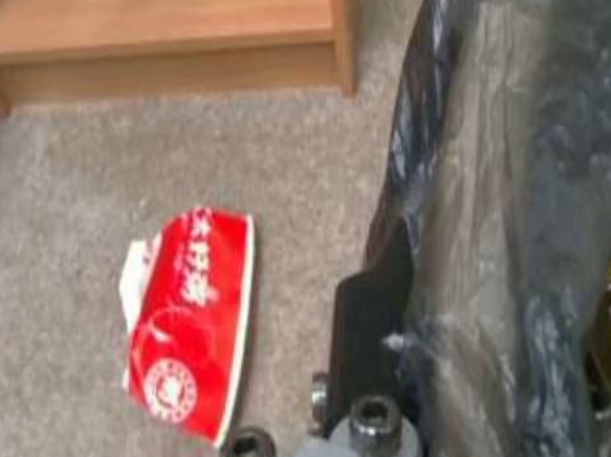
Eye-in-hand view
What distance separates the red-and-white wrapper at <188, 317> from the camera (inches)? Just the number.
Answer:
20.9
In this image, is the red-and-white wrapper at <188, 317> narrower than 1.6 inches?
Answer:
No
